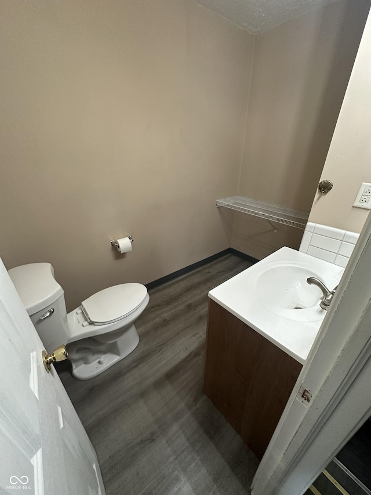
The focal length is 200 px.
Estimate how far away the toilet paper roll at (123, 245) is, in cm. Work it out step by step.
Edges: (124, 237), (124, 253)
True span ≈ 13.1 cm
Apparent span = 253 - 237 = 16 px
Distance = focal length · true span / apparent span = 200 · 13.1 / 16 = 163.8 cm
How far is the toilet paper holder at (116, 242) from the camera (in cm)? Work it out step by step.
Edges: (111, 245), (133, 238)
True span ≈ 19.0 cm
Apparent span = √((133 - 111)² + (245 - 238)²) = 23 px
Distance = focal length · true span / apparent span = 200 · 19.0 / 23 = 165.2 cm
